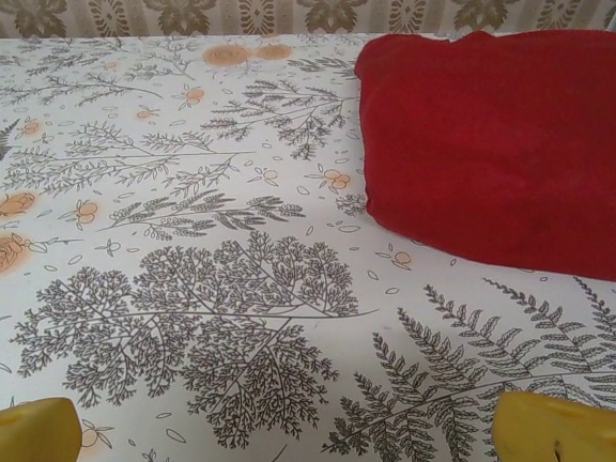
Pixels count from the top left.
Before grasping the red cloth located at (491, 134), what lateral and vertical alignment move is needed, in inches? Leave out the unit. Positive means right and down. -> 3.9, -1.6
How far back from the lens is the red cloth, in inches? Leave out the unit. -> 7.7
